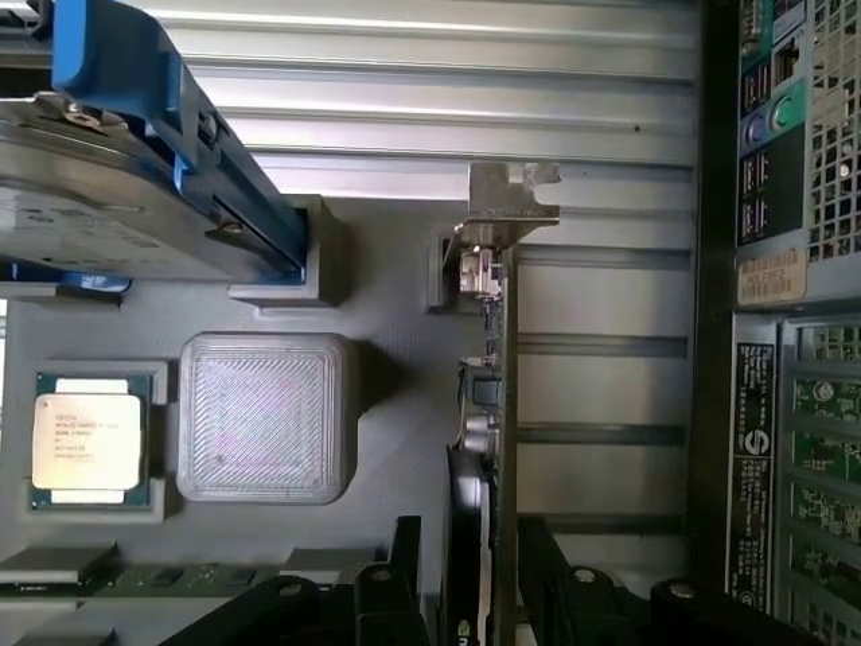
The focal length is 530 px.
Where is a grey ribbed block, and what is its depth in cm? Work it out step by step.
Pixel: (267, 417)
Opposite edges: (266, 502), (270, 334)
Apparent size = √((270 − 266)² + (502 − 334)²) = 168 px
Real size ≈ 2.7 cm
Depth = focal length × real size ÷ apparent size = 530 × 2.7 ÷ 168 = 8.5 cm
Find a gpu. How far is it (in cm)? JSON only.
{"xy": [493, 389], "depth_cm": 15.3}
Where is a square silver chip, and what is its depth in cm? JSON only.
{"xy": [88, 438], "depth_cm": 20.4}
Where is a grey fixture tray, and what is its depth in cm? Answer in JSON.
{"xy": [392, 404], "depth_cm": 22.4}
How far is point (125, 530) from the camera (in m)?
0.22
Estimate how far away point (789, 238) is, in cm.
18.6
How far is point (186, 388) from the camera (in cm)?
8.6
